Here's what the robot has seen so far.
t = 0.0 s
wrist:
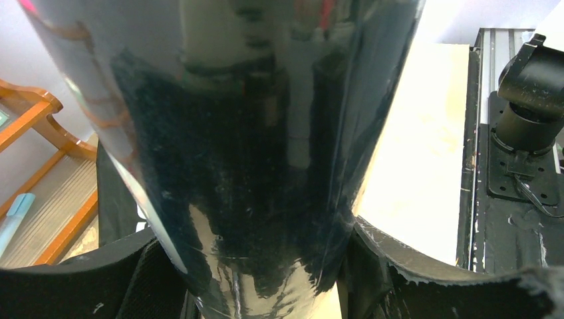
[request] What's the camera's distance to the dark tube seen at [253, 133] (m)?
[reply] 0.047 meters
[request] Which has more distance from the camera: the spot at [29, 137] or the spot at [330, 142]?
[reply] The spot at [29, 137]
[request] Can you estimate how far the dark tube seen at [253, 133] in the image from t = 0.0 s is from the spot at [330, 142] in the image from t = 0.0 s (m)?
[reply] 0.015 meters
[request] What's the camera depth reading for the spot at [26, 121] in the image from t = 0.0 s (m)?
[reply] 0.390 meters
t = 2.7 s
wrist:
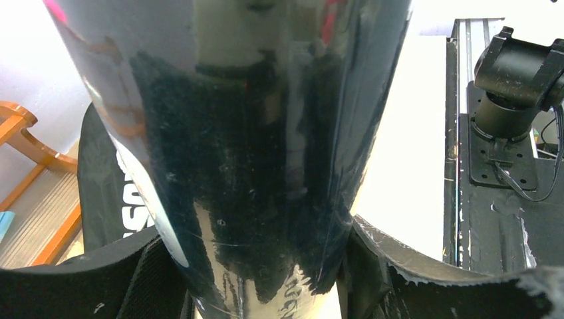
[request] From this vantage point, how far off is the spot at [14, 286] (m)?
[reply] 0.045 meters
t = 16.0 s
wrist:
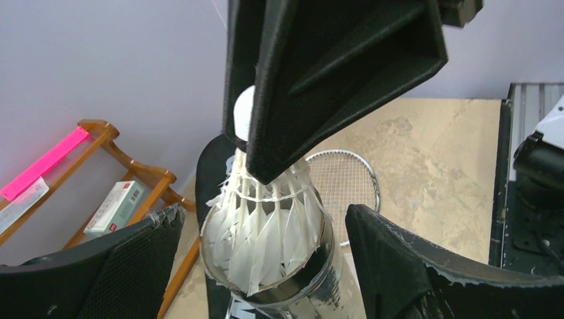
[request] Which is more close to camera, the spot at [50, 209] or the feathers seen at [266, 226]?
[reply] The feathers seen at [266, 226]
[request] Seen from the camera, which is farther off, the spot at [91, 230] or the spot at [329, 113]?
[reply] The spot at [91, 230]
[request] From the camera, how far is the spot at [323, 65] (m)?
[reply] 0.094 meters
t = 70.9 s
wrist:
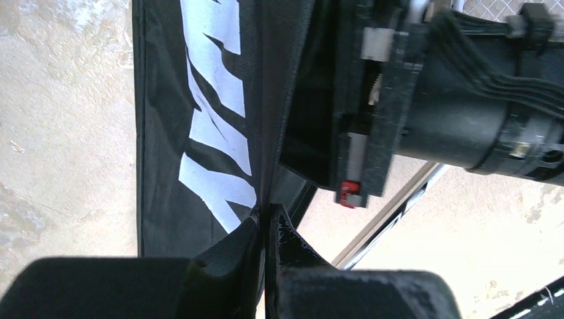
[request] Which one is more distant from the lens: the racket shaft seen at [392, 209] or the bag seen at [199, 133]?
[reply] The racket shaft
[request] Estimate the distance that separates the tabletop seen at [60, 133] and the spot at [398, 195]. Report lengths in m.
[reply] 0.249 meters
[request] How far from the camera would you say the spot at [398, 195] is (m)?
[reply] 0.232 meters
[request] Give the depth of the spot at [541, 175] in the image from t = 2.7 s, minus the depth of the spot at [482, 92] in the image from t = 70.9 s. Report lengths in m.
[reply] 0.249 meters
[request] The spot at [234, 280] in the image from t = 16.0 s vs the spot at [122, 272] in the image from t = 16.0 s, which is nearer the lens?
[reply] The spot at [122, 272] in the image from t = 16.0 s
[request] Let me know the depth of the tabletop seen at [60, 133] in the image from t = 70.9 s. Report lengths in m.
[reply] 0.186 meters
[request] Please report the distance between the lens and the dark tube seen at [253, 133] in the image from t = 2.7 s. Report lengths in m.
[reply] 0.050 meters
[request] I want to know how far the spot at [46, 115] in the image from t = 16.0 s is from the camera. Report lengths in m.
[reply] 0.519 meters
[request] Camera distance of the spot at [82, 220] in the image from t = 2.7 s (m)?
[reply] 0.445 meters
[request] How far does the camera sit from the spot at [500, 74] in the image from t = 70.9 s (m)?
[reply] 0.093 meters
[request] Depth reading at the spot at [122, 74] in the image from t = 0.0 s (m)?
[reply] 0.042 meters
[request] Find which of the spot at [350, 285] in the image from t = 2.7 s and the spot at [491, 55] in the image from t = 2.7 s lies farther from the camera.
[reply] The spot at [491, 55] in the image from t = 2.7 s
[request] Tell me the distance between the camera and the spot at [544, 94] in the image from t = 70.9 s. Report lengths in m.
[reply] 0.092 meters
